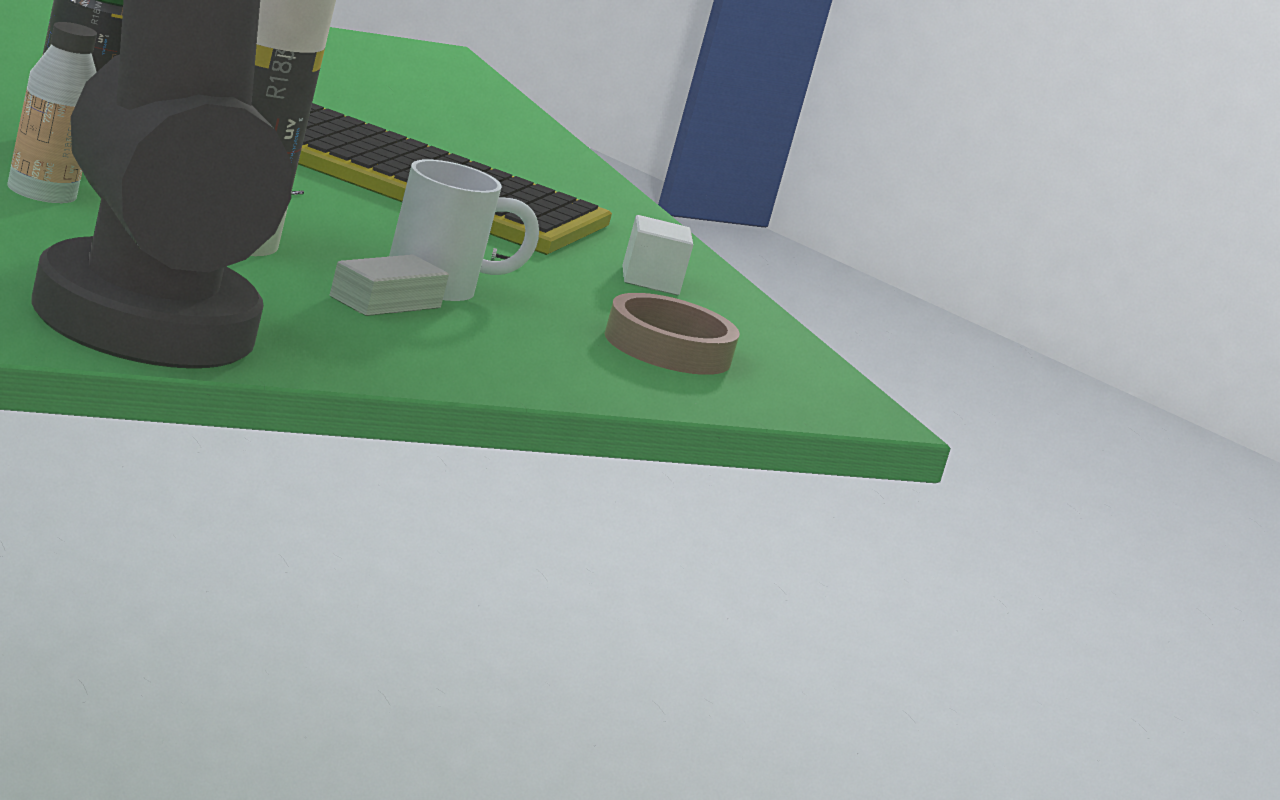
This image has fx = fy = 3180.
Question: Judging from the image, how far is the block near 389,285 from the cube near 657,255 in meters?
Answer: 0.29 m

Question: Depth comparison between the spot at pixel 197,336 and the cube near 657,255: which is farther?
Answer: the cube near 657,255

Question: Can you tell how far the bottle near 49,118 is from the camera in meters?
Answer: 2.20 m

